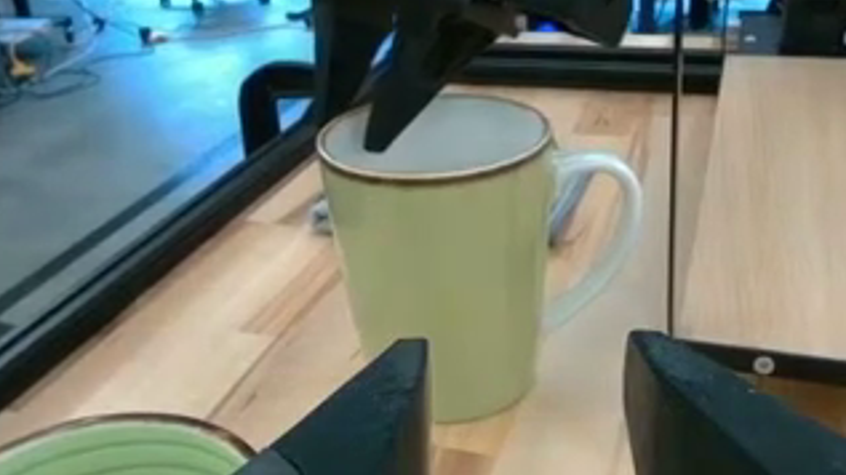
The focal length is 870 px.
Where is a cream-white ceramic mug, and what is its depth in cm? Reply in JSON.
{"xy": [441, 254], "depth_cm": 32.4}
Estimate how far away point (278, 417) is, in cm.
38.0
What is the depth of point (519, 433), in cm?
36.1
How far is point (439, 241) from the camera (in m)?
0.32
